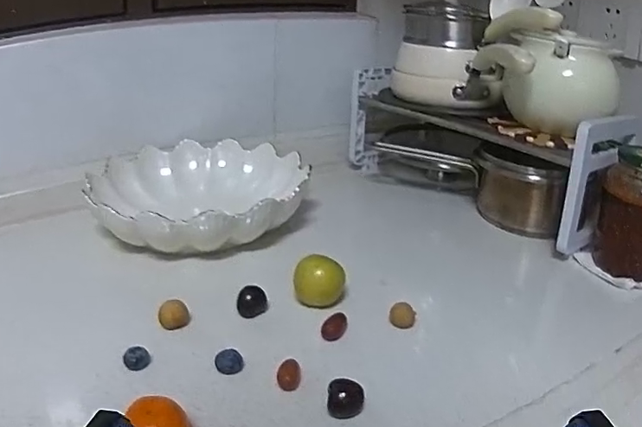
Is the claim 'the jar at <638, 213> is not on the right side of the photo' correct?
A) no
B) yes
A

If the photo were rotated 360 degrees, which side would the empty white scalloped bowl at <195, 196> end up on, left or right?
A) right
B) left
B

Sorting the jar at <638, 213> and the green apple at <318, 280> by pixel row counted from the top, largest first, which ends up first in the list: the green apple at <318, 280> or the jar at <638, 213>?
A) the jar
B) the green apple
B

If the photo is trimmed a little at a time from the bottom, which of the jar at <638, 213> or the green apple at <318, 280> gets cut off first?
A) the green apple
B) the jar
A

